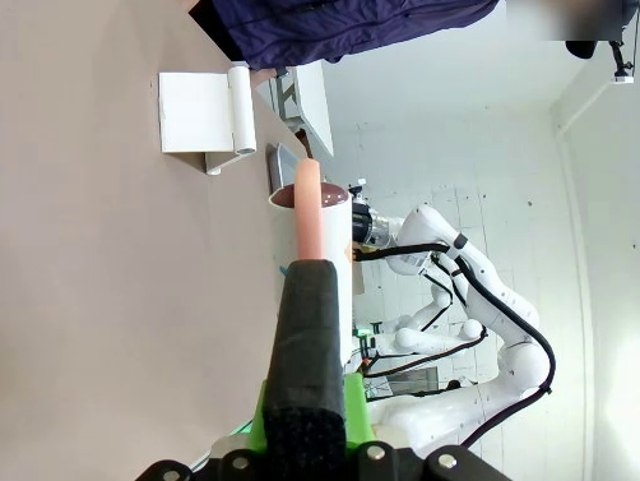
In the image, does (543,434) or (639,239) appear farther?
(543,434)

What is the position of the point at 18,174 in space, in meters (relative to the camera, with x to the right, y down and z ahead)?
(-0.215, -0.053, 0.281)

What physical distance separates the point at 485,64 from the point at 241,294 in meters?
3.210

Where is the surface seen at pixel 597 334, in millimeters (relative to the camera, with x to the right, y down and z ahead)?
(2208, 695, 3150)

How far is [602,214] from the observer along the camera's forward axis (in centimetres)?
294.0

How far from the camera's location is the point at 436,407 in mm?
1004

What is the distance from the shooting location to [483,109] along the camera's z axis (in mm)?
3942

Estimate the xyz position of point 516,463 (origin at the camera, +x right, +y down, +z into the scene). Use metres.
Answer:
(1.815, 1.985, 3.580)

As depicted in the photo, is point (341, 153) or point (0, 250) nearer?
point (0, 250)

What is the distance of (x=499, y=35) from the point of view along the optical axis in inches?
110.90

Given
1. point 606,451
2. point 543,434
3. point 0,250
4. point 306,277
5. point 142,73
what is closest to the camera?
point 306,277

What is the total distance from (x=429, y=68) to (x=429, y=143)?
0.928m

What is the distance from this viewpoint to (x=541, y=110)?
12.407 ft

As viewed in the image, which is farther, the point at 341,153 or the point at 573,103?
the point at 341,153

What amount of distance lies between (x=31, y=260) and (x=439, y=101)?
3.994 m

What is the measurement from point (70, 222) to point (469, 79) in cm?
367.7

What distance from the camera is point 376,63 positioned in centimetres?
337.3

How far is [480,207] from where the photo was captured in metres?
3.965

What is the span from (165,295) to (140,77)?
0.244m

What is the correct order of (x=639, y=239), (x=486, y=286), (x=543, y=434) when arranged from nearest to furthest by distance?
(x=486, y=286) < (x=639, y=239) < (x=543, y=434)

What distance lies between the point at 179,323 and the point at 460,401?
2.427ft

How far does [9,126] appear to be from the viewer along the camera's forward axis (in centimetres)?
27.3

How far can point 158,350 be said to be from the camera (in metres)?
0.436
